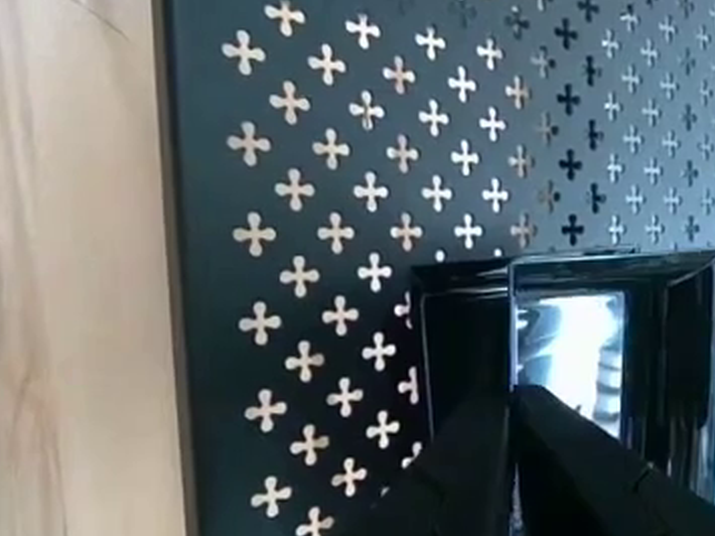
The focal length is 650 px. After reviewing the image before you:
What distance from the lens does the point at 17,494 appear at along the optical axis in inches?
8.91

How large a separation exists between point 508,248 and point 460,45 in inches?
1.76

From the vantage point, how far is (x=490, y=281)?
0.125 meters

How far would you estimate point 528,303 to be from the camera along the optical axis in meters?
0.130

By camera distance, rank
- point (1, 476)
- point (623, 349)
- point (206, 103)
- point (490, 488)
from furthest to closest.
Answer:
point (1, 476)
point (623, 349)
point (206, 103)
point (490, 488)

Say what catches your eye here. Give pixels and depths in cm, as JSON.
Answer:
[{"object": "small glossy black square plate", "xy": [607, 369], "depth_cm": 13.8}]

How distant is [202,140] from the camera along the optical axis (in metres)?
0.116

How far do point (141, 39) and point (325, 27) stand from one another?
14.4cm

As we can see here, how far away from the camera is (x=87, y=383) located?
0.236 metres

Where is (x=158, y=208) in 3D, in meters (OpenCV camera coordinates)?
(-0.070, -0.021, 0.248)

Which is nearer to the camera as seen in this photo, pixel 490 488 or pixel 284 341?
pixel 490 488

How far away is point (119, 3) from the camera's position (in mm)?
243

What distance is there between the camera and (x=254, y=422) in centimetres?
12.0

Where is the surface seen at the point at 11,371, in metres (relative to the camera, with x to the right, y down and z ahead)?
(-0.110, 0.034, 0.227)

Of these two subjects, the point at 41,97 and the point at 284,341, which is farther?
the point at 41,97

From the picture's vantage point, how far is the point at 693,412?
0.481 feet

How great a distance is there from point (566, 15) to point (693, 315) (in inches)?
3.07

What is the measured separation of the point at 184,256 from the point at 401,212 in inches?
1.68
